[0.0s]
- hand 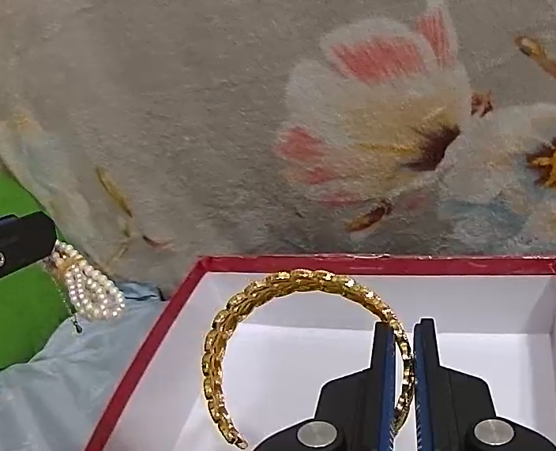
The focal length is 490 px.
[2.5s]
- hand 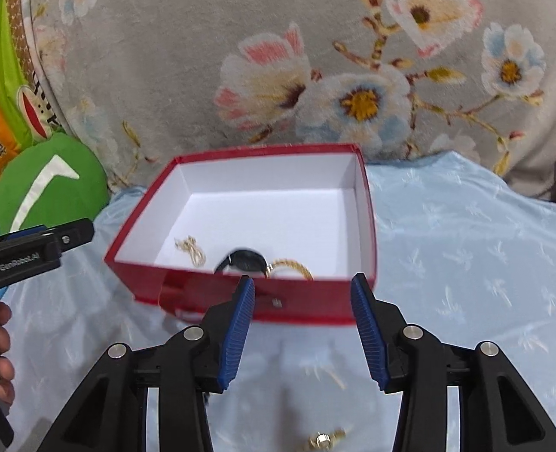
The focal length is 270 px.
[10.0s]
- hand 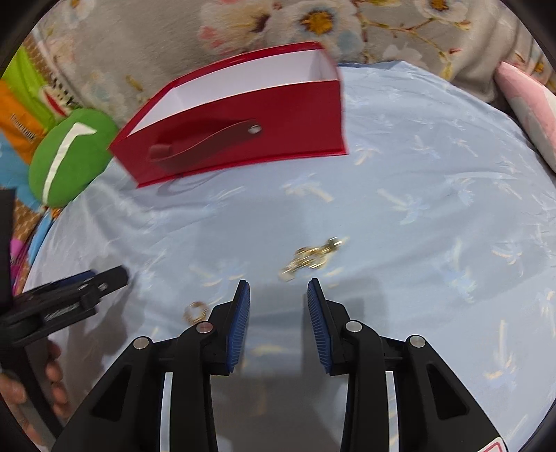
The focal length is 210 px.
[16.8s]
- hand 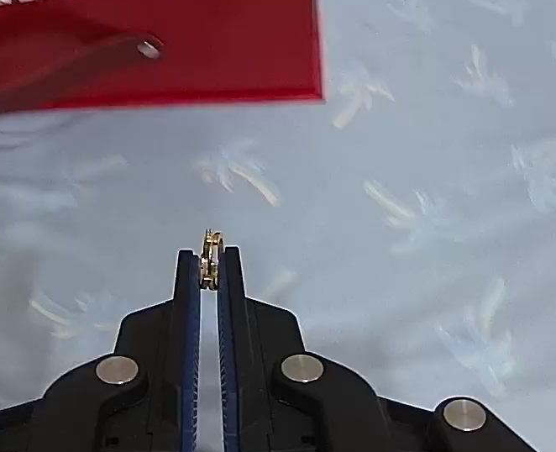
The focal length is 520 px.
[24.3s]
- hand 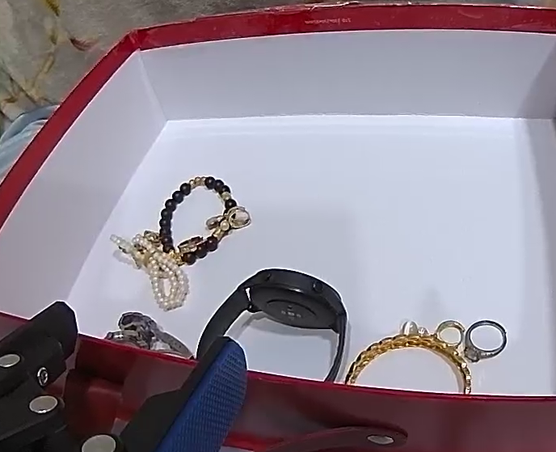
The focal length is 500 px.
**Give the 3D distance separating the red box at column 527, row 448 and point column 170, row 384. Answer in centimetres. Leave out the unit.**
13.5

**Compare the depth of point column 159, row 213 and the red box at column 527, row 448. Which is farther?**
point column 159, row 213

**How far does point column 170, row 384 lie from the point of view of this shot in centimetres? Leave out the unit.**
17.9

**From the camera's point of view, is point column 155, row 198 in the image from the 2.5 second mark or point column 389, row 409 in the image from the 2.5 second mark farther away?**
point column 155, row 198 in the image from the 2.5 second mark

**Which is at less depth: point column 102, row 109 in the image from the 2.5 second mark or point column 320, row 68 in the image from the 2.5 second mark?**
point column 320, row 68 in the image from the 2.5 second mark

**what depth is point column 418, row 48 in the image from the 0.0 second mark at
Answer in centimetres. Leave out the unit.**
34.2

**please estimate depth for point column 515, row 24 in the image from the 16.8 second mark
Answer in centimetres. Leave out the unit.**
34.9

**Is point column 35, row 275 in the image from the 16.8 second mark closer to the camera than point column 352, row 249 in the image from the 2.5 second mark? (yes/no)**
yes

